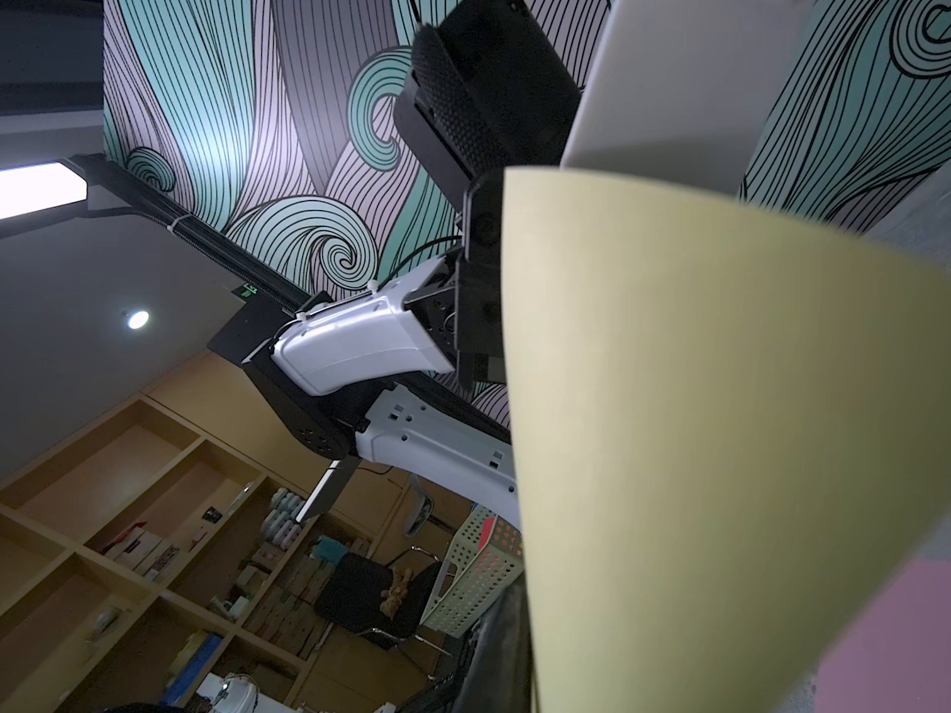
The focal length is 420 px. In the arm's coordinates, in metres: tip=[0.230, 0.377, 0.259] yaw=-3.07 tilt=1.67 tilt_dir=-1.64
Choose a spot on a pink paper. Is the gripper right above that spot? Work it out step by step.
Pink paper: pixel (945, 651)
Spot straight below the gripper: below the picture
Error right in the picture: about 0.019 m
Error up in the picture: about 0.104 m
Picture right, in the arm's axes = (cos(yaw), sin(yaw)) = (cos(-3.07), sin(-3.07)) = (-0.997, -0.072)
Picture up, in the arm's axes = (-sin(yaw), cos(yaw)) = (0.072, -0.997)
Move = error right * picture right + error up * picture up = 0.019 * (-0.997, -0.072) + 0.104 * (0.072, -0.997) = (-0.011, -0.105) m
Goal = tip + move = (0.230, 0.377) + (-0.011, -0.105) = (0.219, 0.272) m
Length of the move = sqrt((-0.011)^2 + (-0.105)^2) = 0.106 m
Lined up (within 0.02 m)? 0.106 >= 0.02, so no
